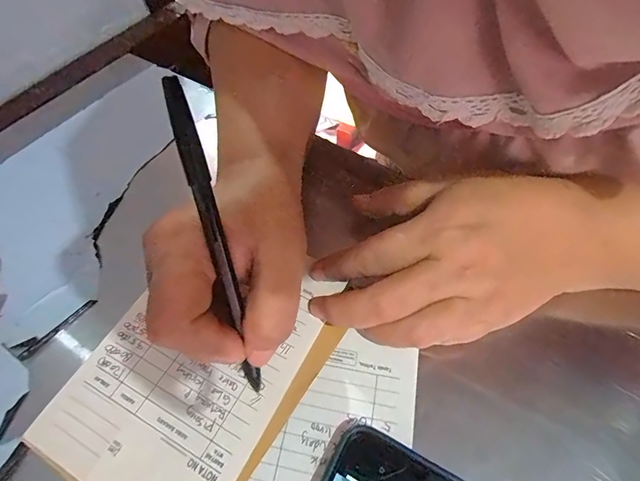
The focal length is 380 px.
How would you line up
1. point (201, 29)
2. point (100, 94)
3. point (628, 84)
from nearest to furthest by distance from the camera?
point (628, 84) → point (201, 29) → point (100, 94)

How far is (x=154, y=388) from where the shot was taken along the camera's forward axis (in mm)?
203

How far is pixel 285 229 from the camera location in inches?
7.34

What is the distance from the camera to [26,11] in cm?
38.9

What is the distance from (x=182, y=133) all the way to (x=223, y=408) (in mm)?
138

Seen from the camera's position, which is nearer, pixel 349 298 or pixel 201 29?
pixel 349 298

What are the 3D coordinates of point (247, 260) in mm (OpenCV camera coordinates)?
(-34, 9, 177)

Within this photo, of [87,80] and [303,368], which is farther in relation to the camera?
[87,80]

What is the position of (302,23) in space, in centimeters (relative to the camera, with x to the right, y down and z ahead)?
(-1.1, -13.7, 23.9)

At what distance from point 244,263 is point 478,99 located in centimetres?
14.6

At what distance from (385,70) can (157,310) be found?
0.552 feet

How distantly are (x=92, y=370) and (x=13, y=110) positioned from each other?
271mm

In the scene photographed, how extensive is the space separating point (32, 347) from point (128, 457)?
90 millimetres

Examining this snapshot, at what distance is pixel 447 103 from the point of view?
0.656 feet

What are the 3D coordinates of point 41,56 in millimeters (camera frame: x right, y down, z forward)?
(-328, -216, 446)

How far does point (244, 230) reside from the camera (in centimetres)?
17.4

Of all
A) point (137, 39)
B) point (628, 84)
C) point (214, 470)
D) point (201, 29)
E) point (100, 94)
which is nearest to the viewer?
point (628, 84)

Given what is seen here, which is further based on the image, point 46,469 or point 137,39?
point 137,39

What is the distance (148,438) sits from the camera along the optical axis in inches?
7.45

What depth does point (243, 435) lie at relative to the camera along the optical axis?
19.0cm

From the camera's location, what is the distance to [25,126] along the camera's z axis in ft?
1.070

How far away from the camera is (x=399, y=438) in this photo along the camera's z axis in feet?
0.623

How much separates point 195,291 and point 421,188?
0.146 metres
